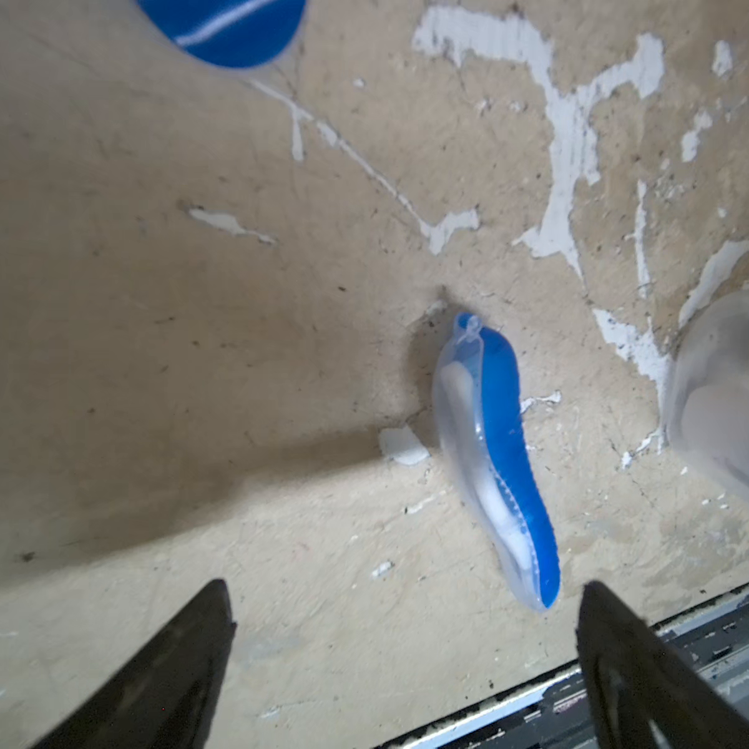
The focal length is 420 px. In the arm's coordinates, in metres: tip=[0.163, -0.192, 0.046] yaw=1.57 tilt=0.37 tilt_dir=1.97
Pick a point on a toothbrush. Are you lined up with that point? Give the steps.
Toothbrush: pixel (497, 467)
Where the gripper would land: (363, 507)
Error right in the image ~ 0.035 m
Error up in the image ~ 0.016 m
Image right, in the arm's axes = (cos(yaw), sin(yaw)) = (cos(1.57), sin(1.57)) = (0.001, 1.000)
Image up, in the arm's axes = (-sin(yaw), cos(yaw)) = (-1.000, 0.001)
Move = error right * image right + error up * image up = 0.035 * (0.001, 1.000) + 0.016 * (-1.000, 0.001) = (-0.016, 0.035) m
Target = tip + move = (0.163, -0.192) + (-0.016, 0.035) = (0.147, -0.157) m
Distance to move = sqrt((-0.016)**2 + 0.035**2) = 0.038 m
Lined up (within 0.02 m)? 0.038 >= 0.02, so no
